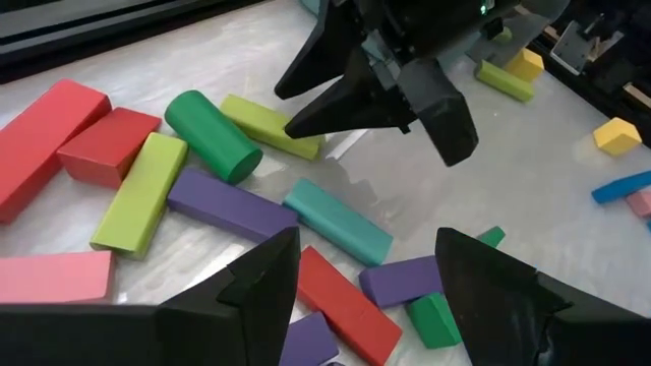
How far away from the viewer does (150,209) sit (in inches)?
6.96

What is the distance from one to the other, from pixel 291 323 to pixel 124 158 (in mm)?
129

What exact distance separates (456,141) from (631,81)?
0.463m

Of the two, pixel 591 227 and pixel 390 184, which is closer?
pixel 390 184

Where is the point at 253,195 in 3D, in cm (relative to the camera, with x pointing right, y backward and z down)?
(-4.6, -20.1, 0.6)

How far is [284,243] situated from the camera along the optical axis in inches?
3.53

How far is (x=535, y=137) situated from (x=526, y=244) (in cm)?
15.3

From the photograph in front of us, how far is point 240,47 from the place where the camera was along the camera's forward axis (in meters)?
0.290

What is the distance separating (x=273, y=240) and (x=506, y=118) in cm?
36.6

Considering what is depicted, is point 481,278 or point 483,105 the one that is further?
point 483,105

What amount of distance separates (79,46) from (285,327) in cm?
25.6

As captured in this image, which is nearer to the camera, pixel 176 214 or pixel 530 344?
pixel 530 344

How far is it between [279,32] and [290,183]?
17.1 centimetres

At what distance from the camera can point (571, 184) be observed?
34.7 centimetres

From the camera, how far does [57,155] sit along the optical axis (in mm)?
174

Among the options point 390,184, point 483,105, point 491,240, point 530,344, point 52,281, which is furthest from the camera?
point 483,105

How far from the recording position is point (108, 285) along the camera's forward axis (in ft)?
0.507

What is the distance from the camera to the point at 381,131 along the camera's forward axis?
0.969ft

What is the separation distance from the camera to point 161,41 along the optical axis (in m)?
0.264

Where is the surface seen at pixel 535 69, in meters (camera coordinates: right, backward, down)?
(0.259, -0.407, -0.146)

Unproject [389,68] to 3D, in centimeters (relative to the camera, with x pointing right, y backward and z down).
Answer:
(3.2, -17.4, -6.3)

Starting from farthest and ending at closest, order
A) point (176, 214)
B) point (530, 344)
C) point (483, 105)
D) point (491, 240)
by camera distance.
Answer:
point (483, 105), point (491, 240), point (176, 214), point (530, 344)

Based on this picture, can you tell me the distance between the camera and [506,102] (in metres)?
0.389
